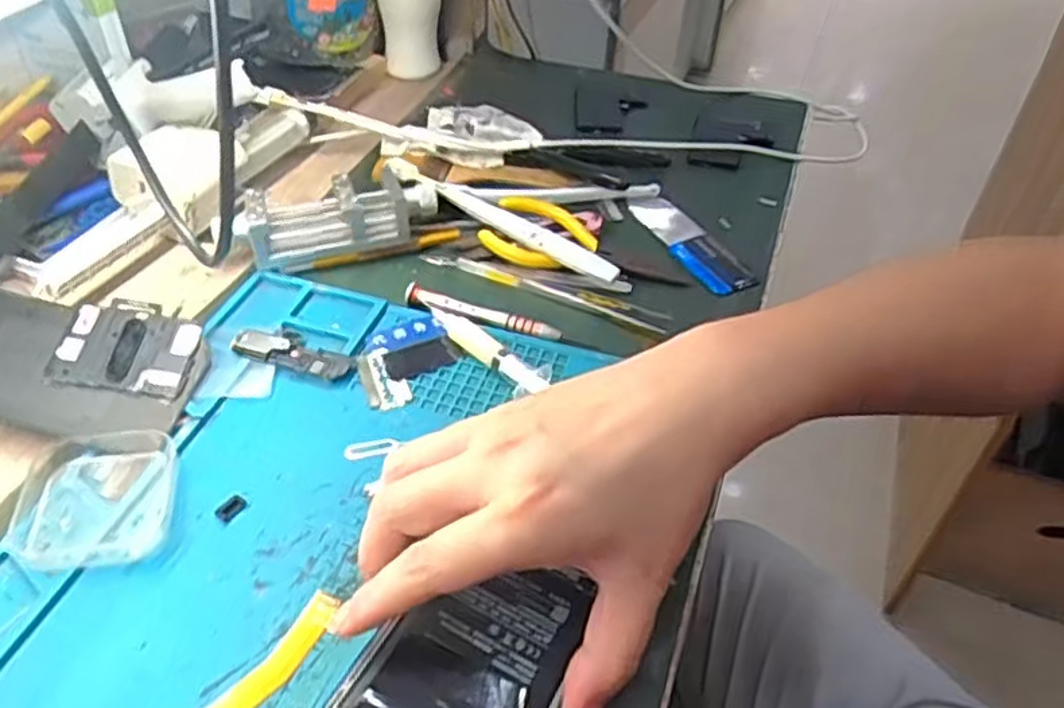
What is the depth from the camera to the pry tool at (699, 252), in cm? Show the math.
Edges: (640, 198), (742, 291)
Physical size parallel to the image plane ≈ 8.9 cm
Size in the image = √((742 - 640)² + (291 - 198)²) = 138 px
Focal length ≈ 800 px
Depth = focal length · physical size / size in the image = 800 · 8.9 / 138 = 51.6 cm
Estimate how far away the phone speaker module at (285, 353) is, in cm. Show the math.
Edges: (235, 335), (352, 373)
Physical size parallel to the image plane ≈ 6.7 cm
Size in the image = √((352 - 235)² + (373 - 335)²) = 123 px
Depth = focal length · physical size / size in the image = 800 · 6.7 / 123 = 43.6 cm
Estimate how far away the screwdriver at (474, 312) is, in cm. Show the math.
Edges: (405, 291), (560, 339)
Physical size parallel to the image plane ≈ 9.3 cm
Size in the image = √((560 - 405)² + (339 - 291)²) = 162 px
Depth = focal length · physical size / size in the image = 800 · 9.3 / 162 = 45.9 cm
